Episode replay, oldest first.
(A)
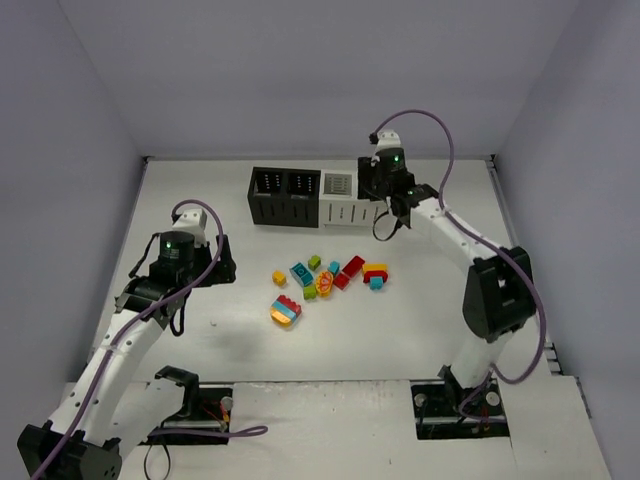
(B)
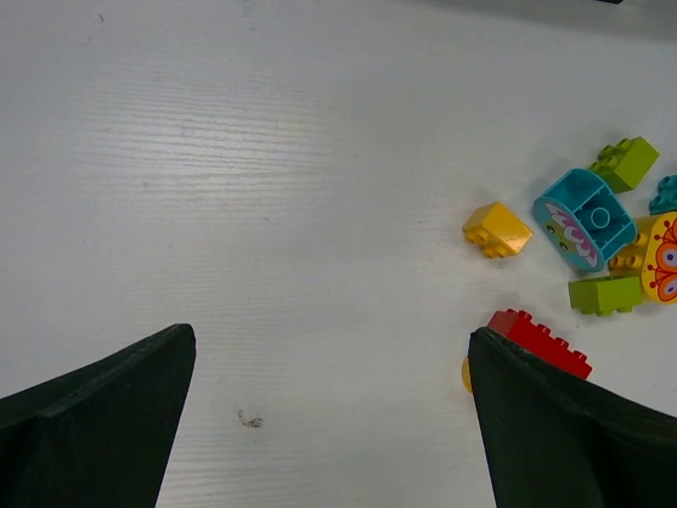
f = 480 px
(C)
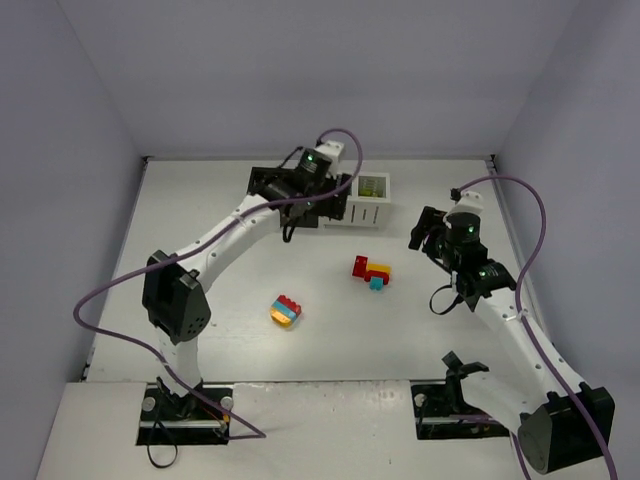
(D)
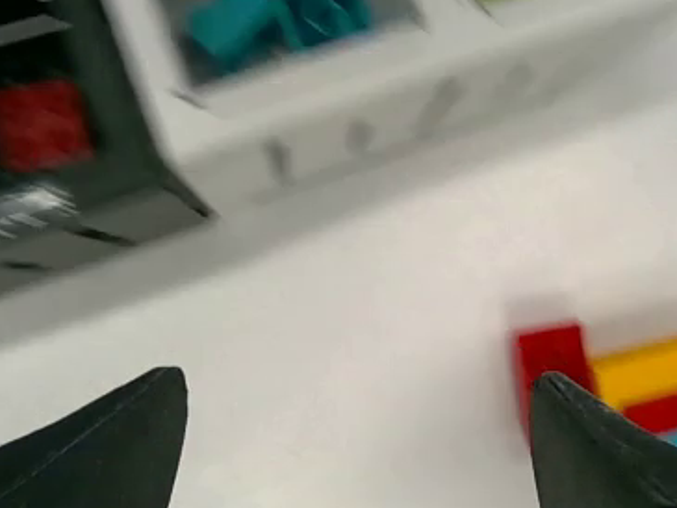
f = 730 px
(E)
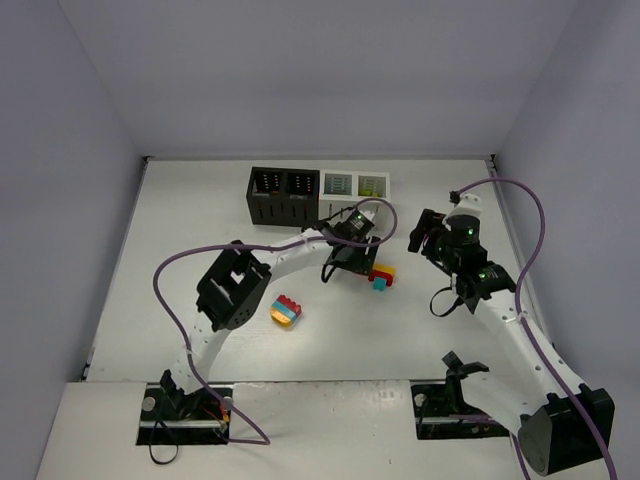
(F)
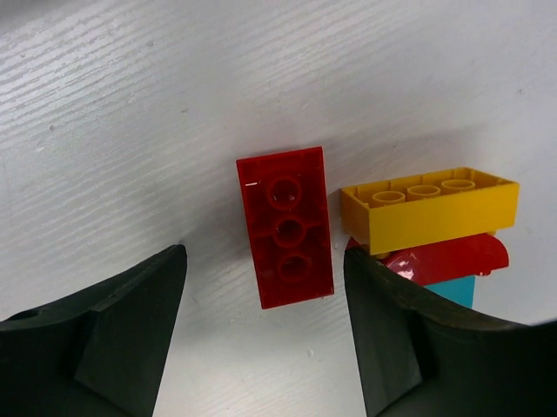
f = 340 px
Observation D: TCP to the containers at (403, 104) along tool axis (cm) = 11.8
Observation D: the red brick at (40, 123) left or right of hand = left
